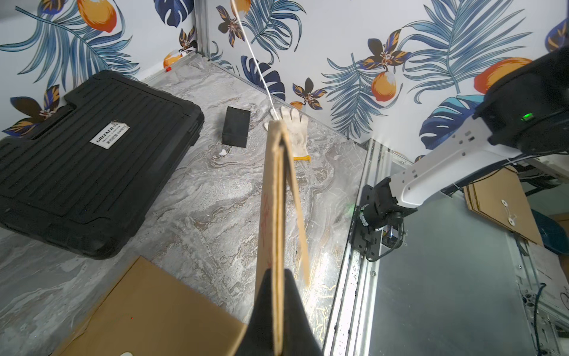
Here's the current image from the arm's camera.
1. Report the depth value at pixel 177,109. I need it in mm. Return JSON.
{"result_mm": 498}
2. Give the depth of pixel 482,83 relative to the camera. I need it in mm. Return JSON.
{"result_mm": 493}
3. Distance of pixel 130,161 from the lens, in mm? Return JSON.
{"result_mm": 402}
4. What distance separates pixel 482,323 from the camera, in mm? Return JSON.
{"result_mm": 486}
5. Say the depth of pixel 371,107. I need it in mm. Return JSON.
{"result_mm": 661}
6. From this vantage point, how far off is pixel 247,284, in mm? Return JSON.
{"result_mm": 410}
